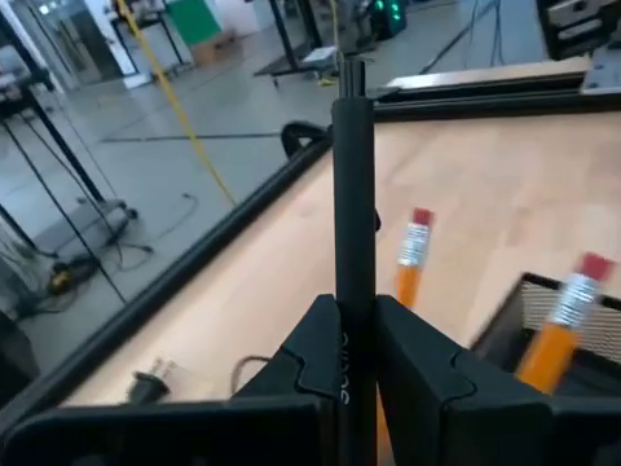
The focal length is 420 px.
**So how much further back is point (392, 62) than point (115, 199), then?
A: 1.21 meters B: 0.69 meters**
B

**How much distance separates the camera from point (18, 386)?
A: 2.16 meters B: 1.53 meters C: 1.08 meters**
B

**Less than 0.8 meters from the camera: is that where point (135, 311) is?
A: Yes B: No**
A

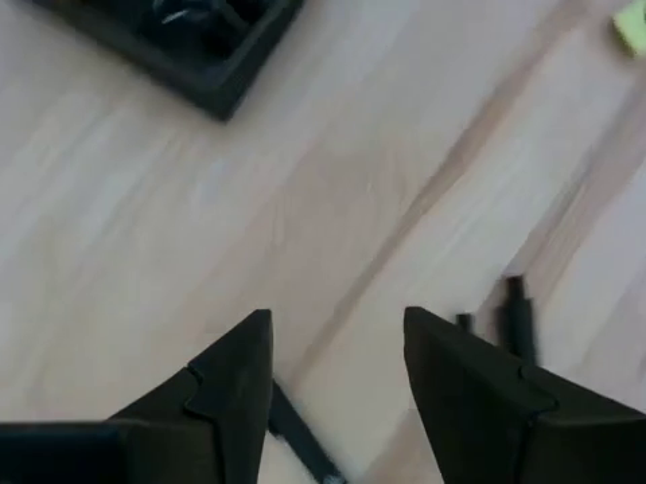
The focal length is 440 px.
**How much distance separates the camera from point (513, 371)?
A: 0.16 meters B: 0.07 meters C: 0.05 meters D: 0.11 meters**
B

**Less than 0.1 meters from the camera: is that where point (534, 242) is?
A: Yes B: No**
B

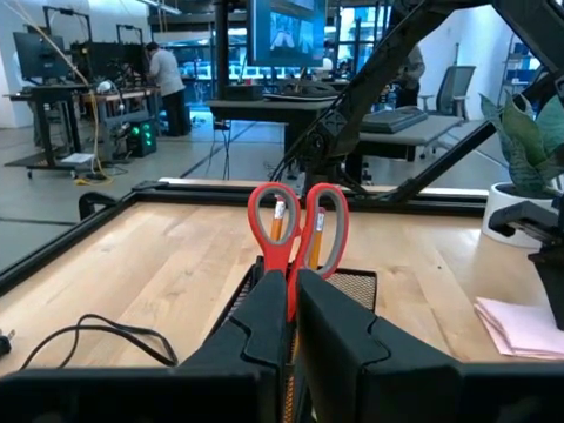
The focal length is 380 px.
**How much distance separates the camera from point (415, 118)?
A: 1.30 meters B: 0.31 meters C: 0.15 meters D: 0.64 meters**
A

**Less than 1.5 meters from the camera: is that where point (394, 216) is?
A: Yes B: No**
A

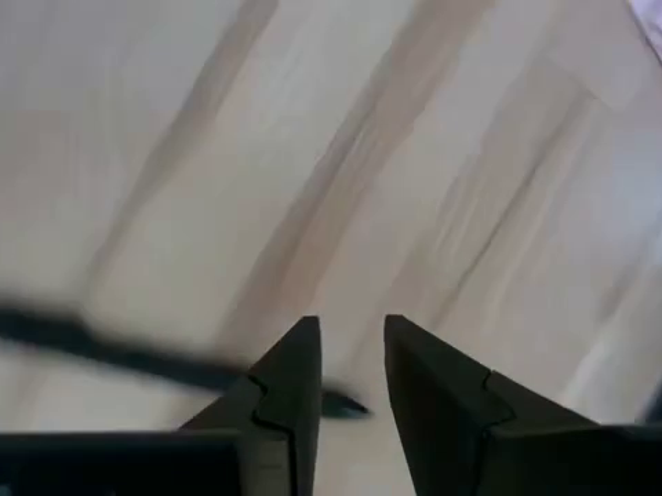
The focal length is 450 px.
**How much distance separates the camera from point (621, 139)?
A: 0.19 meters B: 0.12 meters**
A

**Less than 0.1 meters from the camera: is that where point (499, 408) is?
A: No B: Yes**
B

